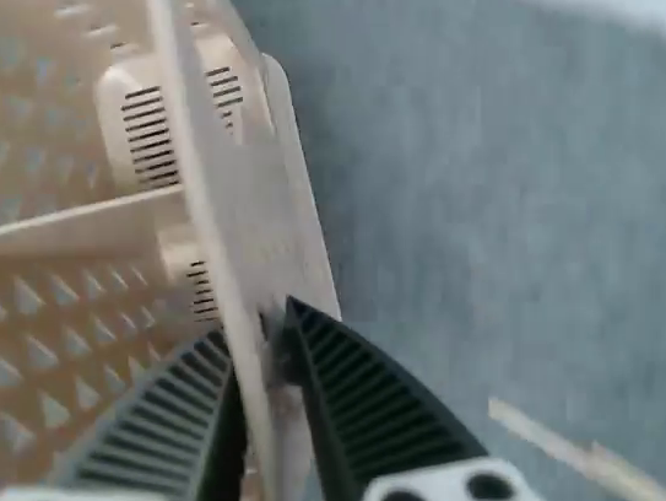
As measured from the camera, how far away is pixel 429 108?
276 mm

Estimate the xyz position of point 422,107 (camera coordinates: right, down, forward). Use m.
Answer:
(0.045, -0.071, 0.275)

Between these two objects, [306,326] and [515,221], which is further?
[515,221]

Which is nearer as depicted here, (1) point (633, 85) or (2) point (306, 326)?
(2) point (306, 326)

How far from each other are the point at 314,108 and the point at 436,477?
0.699 feet

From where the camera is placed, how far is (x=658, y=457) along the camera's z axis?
0.280 m

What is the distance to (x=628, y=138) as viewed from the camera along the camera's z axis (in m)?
0.298

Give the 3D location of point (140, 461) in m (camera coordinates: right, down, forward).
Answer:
(-0.029, 0.031, 0.083)

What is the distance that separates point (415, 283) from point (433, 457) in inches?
7.24

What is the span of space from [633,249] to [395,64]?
0.511ft

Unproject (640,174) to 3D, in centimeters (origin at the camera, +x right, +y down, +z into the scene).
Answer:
(16.4, -4.0, 29.7)

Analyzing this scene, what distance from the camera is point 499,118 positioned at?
0.931 feet

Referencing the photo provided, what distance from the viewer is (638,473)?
277 mm

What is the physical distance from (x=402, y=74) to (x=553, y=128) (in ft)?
0.278

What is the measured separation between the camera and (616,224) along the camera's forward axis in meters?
0.290

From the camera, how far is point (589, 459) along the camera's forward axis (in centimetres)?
27.2

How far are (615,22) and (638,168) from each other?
8.3cm

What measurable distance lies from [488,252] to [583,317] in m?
0.058

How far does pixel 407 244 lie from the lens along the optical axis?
0.267m

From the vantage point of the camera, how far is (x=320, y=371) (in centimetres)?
10.6
